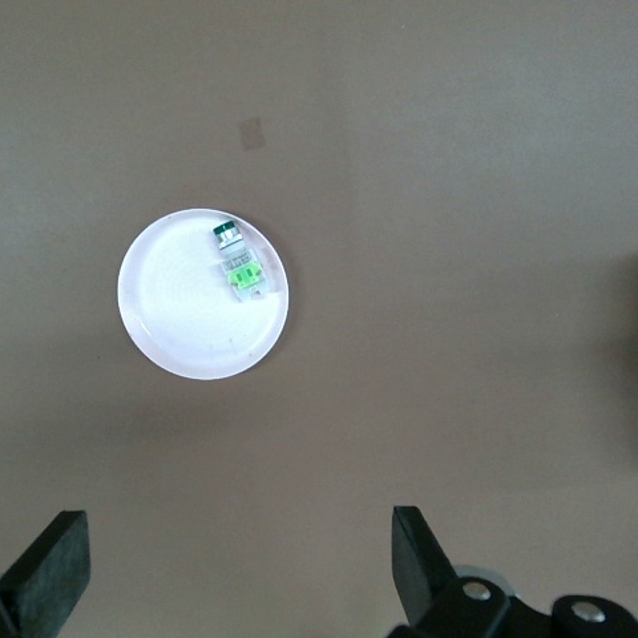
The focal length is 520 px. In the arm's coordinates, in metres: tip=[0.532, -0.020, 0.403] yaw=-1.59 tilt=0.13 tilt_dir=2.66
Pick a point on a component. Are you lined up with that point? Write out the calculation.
Component: pixel (237, 259)
Spot straight below the gripper: (289, 303)
Offset right in the image ≈ -0.053 m
Offset up in the image ≈ 0.051 m
Image right, in the arm's axes = (cos(yaw), sin(yaw)) = (cos(-1.59), sin(-1.59)) = (-0.019, -1.000)
Image up, in the arm's axes = (-sin(yaw), cos(yaw)) = (1.000, -0.019)
Move = offset right * image right + offset up * image up = -0.053 * (-0.019, -1.000) + 0.051 * (1.000, -0.019) = (0.052, 0.052) m
Target = tip + move = (0.532, -0.020) + (0.052, 0.052) = (0.584, 0.032) m
Length of the move = sqrt(0.052^2 + 0.052^2) = 0.074 m
Lined up (within 0.02 m)? 0.074 >= 0.02, so no
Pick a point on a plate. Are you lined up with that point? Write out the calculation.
Plate: pixel (173, 319)
Spot straight below the gripper: (289, 303)
Offset right in the image ≈ -0.130 m
Offset up in the image ≈ -0.015 m
Image right, in the arm's axes = (cos(yaw), sin(yaw)) = (cos(-1.59), sin(-1.59)) = (-0.019, -1.000)
Image up, in the arm's axes = (-sin(yaw), cos(yaw)) = (1.000, -0.019)
Move = offset right * image right + offset up * image up = -0.130 * (-0.019, -1.000) + (-0.015) * (1.000, -0.019) = (-0.013, 0.130) m
Target = tip + move = (0.532, -0.020) + (-0.013, 0.130) = (0.519, 0.110) m
Length of the move = sqrt((-0.013)^2 + 0.130^2) = 0.131 m
Lined up (within 0.02 m)? 0.131 >= 0.02, so no
